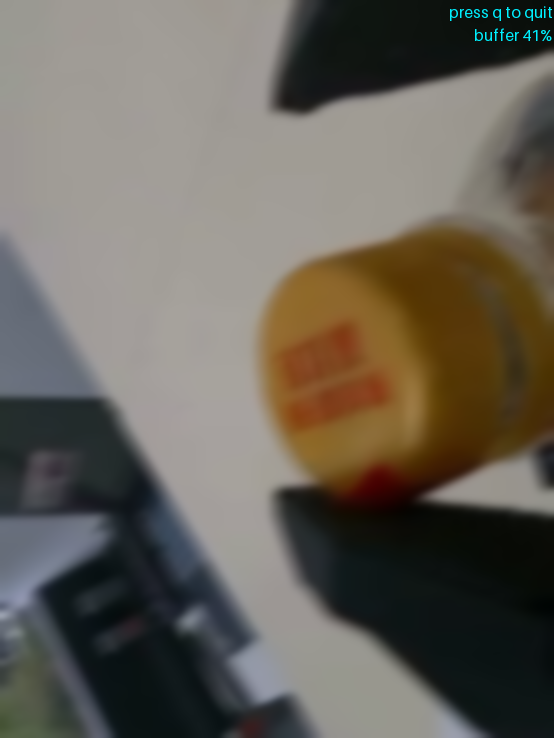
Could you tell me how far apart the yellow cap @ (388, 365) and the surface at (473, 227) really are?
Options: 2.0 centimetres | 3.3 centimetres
2.0 centimetres
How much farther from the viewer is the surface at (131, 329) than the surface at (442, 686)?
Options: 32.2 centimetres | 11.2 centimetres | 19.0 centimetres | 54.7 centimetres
54.7 centimetres
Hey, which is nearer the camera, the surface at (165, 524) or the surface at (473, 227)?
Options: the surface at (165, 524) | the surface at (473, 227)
the surface at (473, 227)
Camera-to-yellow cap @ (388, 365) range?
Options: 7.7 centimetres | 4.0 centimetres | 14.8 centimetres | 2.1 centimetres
7.7 centimetres
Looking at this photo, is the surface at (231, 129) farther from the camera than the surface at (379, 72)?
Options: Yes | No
Yes
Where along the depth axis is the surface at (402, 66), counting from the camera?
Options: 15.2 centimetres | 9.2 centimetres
9.2 centimetres
